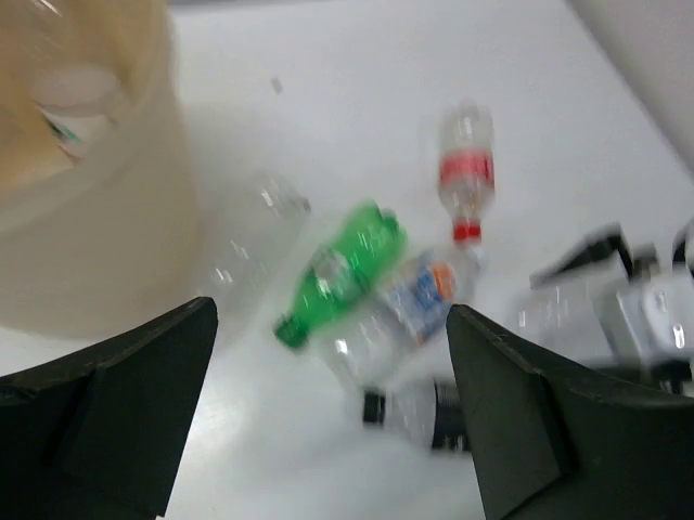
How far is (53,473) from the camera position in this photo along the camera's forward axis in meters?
0.070

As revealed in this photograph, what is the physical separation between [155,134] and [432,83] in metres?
0.470

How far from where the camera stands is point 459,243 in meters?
0.483

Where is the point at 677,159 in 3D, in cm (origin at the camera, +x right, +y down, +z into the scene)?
(49.0, -15.5, 62.6)

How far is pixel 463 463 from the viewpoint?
408 mm

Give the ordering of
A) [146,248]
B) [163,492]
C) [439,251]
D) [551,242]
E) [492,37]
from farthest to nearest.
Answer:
[492,37] → [551,242] → [439,251] → [146,248] → [163,492]

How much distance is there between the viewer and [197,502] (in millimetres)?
354

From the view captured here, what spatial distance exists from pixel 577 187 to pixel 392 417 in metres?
0.403

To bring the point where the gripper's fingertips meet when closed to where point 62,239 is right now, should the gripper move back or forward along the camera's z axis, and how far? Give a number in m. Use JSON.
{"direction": "forward", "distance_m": 0.055}

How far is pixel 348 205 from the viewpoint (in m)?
0.491

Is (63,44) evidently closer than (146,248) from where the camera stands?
No

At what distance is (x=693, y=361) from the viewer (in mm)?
232

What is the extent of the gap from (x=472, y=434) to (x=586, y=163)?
59.1 cm

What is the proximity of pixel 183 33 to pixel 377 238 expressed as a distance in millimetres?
385

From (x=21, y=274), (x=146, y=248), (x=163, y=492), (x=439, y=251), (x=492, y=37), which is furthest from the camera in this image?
(x=492, y=37)

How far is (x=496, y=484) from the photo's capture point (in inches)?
3.91

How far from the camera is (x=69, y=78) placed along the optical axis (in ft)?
1.099

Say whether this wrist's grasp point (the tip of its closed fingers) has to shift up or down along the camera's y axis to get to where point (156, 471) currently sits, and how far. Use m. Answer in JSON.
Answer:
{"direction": "down", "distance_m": 0.036}

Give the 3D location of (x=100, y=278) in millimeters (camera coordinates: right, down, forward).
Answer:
(-157, 10, 270)

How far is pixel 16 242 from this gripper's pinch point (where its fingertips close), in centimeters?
14.7

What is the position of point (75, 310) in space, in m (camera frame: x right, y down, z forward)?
(-0.189, 0.032, 0.293)

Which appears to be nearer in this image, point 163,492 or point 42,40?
point 163,492

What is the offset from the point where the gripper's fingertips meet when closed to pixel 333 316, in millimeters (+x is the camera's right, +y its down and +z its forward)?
(-6, 32, 244)

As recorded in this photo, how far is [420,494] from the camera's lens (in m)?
0.390

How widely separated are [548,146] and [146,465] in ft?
2.051

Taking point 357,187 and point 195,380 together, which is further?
point 357,187

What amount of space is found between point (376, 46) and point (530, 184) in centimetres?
28.9
